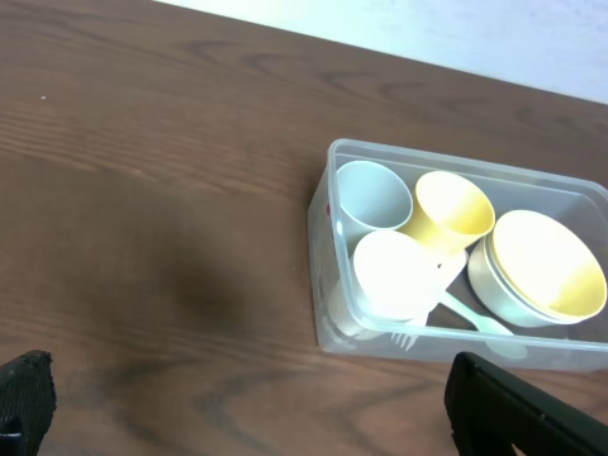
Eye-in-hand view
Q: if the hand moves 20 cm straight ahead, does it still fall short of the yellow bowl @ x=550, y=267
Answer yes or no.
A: Yes.
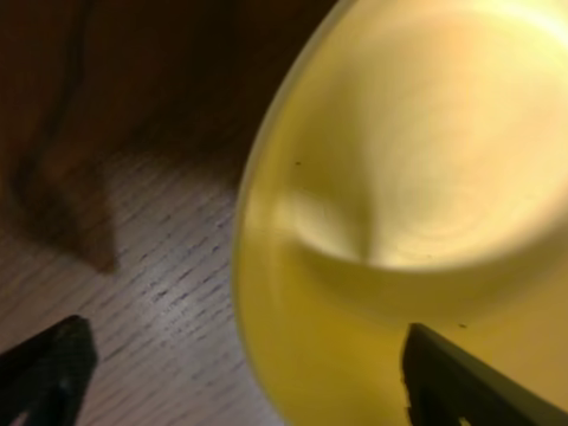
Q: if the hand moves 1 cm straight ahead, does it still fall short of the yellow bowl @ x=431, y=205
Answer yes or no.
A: Yes.
